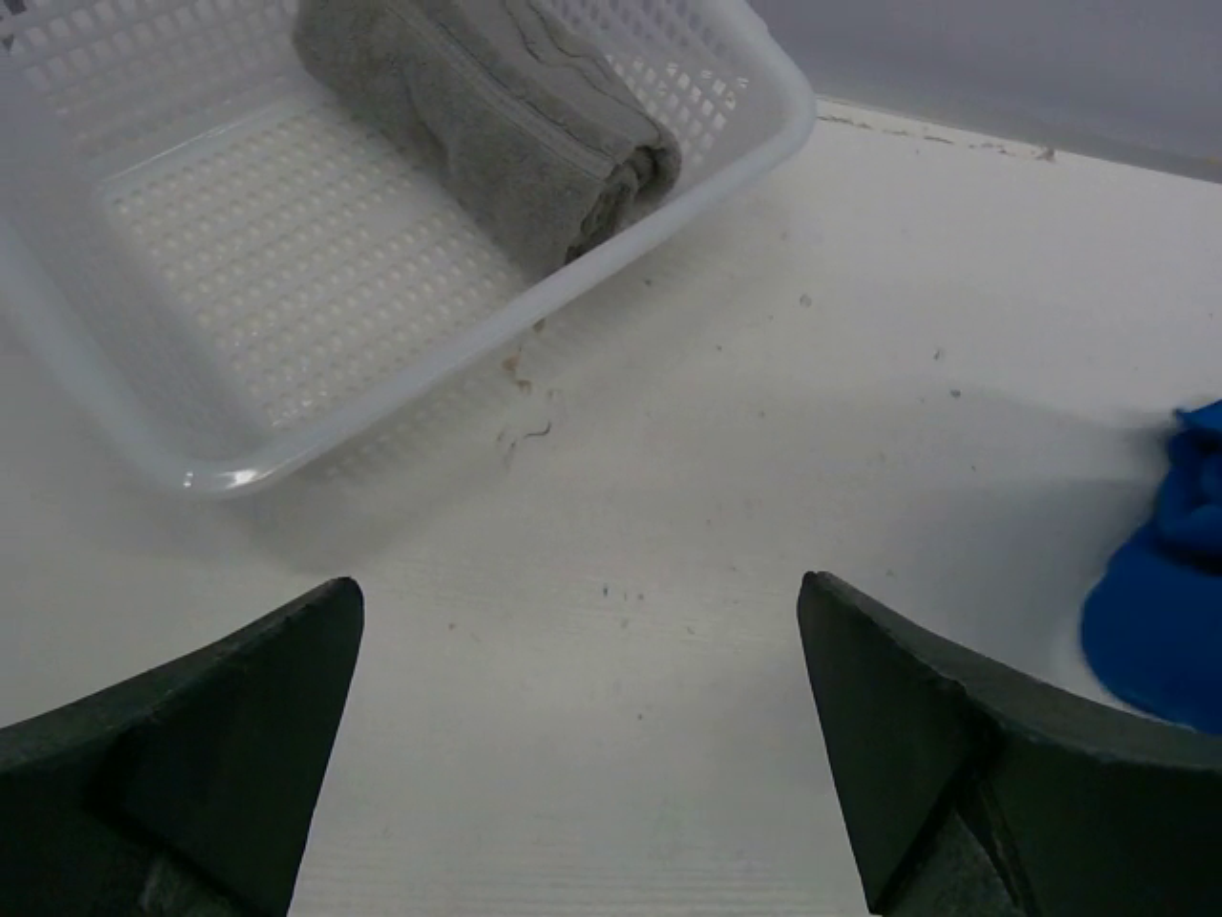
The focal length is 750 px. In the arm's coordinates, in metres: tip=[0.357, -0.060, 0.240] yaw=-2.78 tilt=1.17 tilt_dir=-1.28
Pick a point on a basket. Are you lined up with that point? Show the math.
Basket: pixel (235, 272)
Where the gripper would land if it went straight down: (525, 661)
Offset right in the picture ≈ -0.161 m
Offset up in the picture ≈ 0.196 m
Picture right, in the arm's axes = (cos(yaw), sin(yaw)) = (cos(-2.78), sin(-2.78)) = (-0.935, -0.354)
Picture up, in the arm's axes = (-sin(yaw), cos(yaw)) = (0.354, -0.935)
Move = offset right · picture right + offset up · picture up = -0.161 · (-0.935, -0.354) + 0.196 · (0.354, -0.935) = (0.220, -0.126) m
New position = tip + move = (0.357, -0.060) + (0.220, -0.126) = (0.577, -0.186) m
Distance to move = √(0.220² + (-0.126)²) = 0.254 m
Lined up (within 0.02 m)? 0.254 ≥ 0.02, so no
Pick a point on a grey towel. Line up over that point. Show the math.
Grey towel: pixel (554, 151)
Where the gripper would land if it went straight down: (525, 661)
Offset right in the picture ≈ -0.001 m
Offset up in the picture ≈ 0.218 m
Picture right, in the arm's axes = (cos(yaw), sin(yaw)) = (cos(-2.78), sin(-2.78)) = (-0.935, -0.354)
Picture up, in the arm's axes = (-sin(yaw), cos(yaw)) = (0.354, -0.935)
Move = offset right · picture right + offset up · picture up = -0.001 · (-0.935, -0.354) + 0.218 · (0.354, -0.935) = (0.078, -0.203) m
New position = tip + move = (0.357, -0.060) + (0.078, -0.203) = (0.435, -0.263) m
Distance to move = √(0.078² + (-0.203)²) = 0.217 m
Already lined up (within 0.02 m)? 0.217 ≥ 0.02, so no
